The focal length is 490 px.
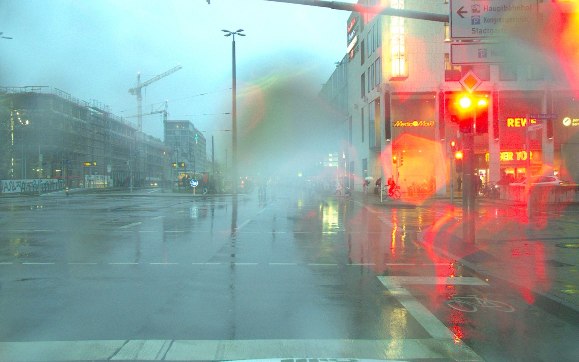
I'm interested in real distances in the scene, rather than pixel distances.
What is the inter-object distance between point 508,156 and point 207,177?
106 feet

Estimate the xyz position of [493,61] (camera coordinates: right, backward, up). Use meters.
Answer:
(4.56, -11.17, 2.55)

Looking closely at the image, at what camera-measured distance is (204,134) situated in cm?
3996

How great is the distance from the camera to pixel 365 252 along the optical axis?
186ft

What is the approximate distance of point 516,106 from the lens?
49225 mm

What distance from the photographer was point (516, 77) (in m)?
46.0

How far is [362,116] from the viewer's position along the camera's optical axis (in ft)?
181

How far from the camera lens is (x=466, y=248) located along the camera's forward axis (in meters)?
10.9

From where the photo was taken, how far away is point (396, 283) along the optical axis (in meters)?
7.20

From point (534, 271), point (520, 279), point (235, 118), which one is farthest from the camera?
point (235, 118)

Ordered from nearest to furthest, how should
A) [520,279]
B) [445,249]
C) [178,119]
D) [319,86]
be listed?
[520,279] < [445,249] < [178,119] < [319,86]

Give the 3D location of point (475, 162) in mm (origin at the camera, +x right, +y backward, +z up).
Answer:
(21710, -58325, 1795)

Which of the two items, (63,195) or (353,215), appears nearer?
(63,195)

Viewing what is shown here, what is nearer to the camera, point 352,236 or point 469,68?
point 469,68

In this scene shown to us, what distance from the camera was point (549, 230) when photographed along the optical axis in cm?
1317

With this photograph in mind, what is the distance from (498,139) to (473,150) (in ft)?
21.4

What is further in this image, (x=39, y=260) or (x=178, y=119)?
(x=178, y=119)

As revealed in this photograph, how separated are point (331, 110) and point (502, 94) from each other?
61.1ft

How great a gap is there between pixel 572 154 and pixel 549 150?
527 cm

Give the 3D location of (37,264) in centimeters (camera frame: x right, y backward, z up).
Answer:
(-441, -838, -142)

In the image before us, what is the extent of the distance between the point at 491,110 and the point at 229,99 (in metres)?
24.7

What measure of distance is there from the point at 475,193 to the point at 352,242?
17.9 m

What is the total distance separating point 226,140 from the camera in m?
40.1
